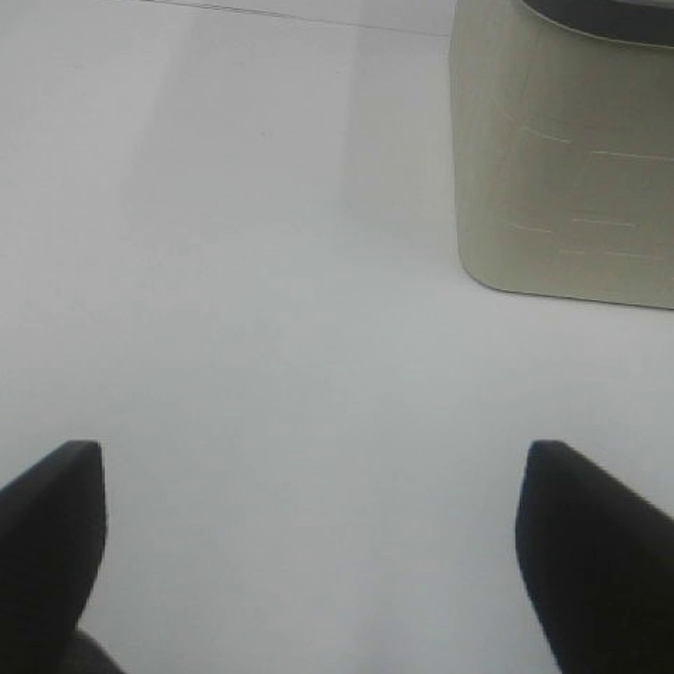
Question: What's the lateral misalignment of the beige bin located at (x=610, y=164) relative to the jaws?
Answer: 6.5 in to the right.

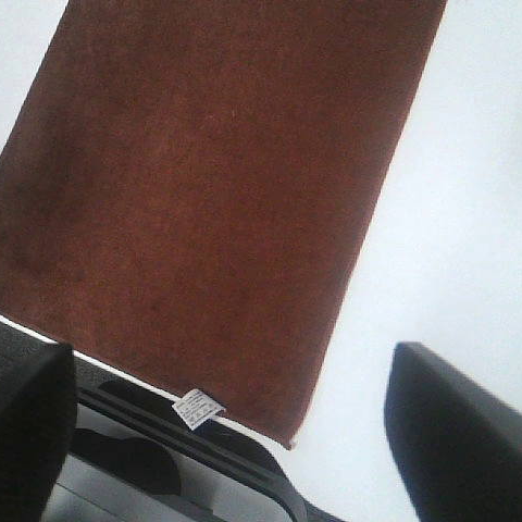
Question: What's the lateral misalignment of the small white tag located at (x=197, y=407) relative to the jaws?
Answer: 0.8 in to the left.

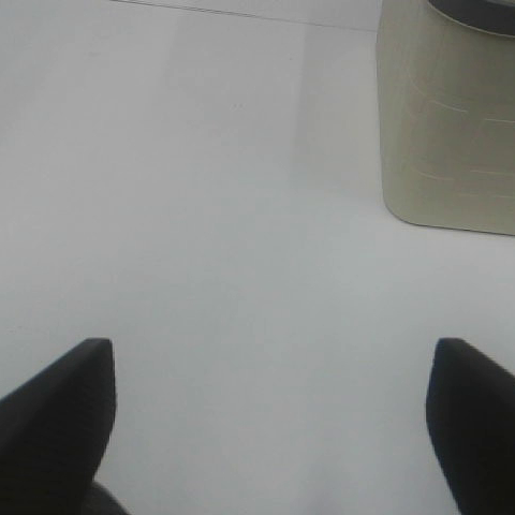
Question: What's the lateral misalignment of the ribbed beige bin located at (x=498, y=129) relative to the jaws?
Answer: 6.5 in to the right.

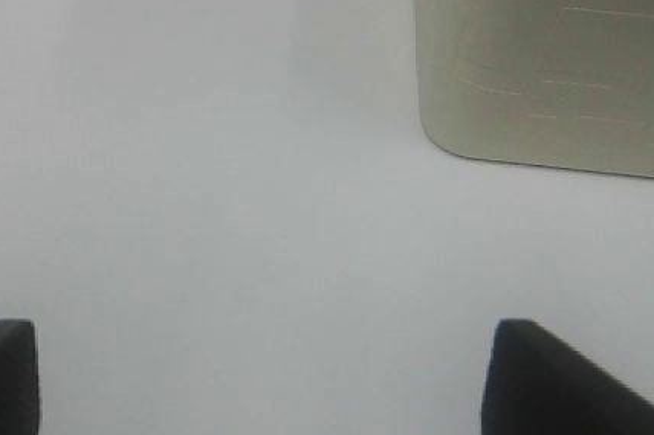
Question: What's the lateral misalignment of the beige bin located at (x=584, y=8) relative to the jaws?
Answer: 6.3 in to the right.

